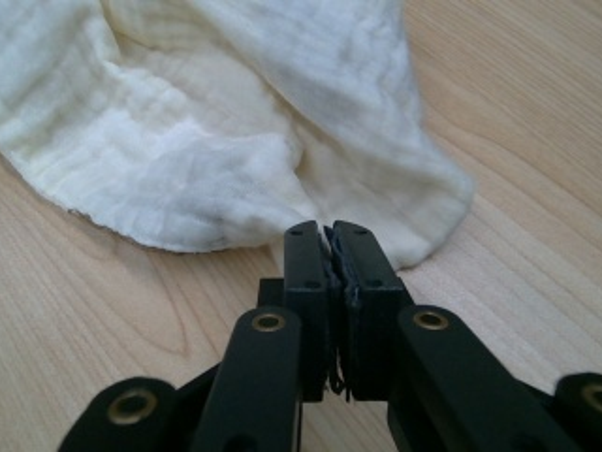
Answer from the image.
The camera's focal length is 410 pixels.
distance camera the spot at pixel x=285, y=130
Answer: Approximately 12.1 cm
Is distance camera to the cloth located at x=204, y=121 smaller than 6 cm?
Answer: No
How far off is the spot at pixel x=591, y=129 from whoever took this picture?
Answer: Approximately 15.3 cm
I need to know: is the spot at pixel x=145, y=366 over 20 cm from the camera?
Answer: No
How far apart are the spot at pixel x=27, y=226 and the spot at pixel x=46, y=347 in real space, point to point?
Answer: Approximately 4.2 cm
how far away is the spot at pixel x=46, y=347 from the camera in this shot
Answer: Approximately 11.7 cm
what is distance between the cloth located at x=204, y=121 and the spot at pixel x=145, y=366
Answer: Approximately 7.6 cm
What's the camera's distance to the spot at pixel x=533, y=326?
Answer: Approximately 12.2 cm
